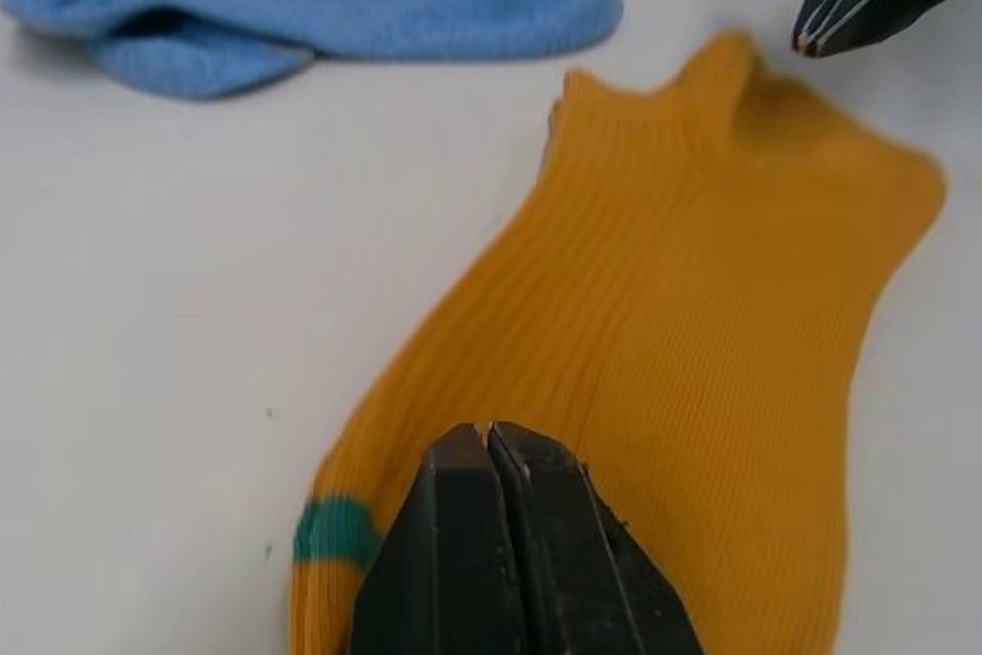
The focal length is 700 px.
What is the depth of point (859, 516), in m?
0.121
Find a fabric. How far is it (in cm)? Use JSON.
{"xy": [187, 30], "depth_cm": 22.5}
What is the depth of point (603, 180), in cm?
16.5
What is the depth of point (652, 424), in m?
0.120
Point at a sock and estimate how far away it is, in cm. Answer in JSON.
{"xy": [665, 310], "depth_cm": 13.7}
